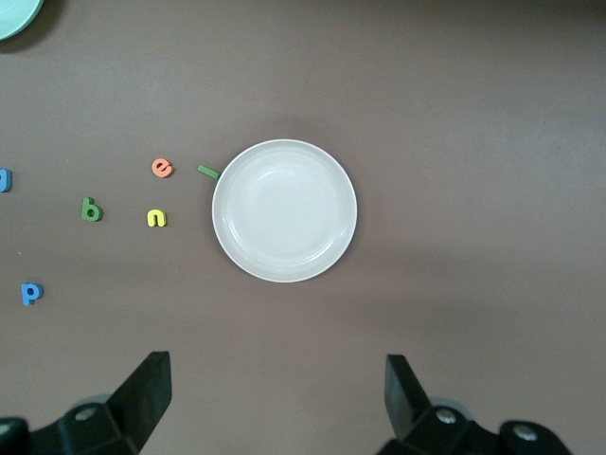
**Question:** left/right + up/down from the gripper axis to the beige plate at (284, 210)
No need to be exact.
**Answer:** 2cm left, then 4cm up

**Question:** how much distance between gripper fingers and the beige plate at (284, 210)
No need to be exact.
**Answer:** 37cm

